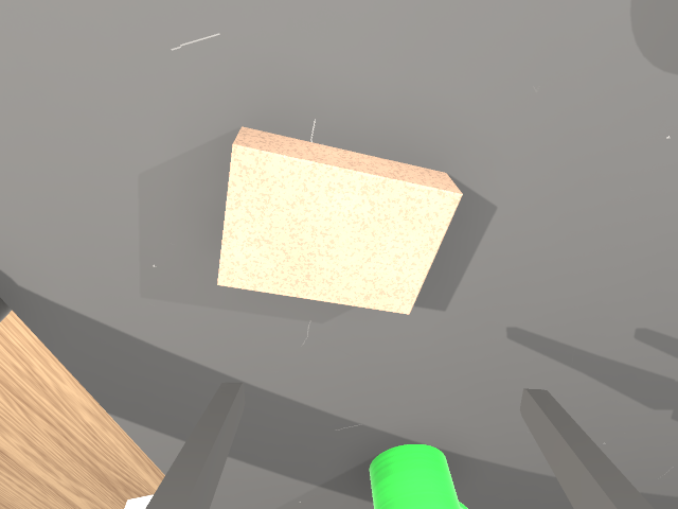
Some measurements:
measured depth of the surface at 350,118 = 195 millimeters
the surface at 186,310 distance to camera = 253 millimeters
more remote of the surface at 569,401 and the box seen at 331,223 = the surface at 569,401
farther-by the surface at 630,179 vs the surface at 194,73 = 42 millimeters
measured depth of the surface at 392,441 = 344 millimeters
estimated depth of the surface at 97,387 = 286 millimeters
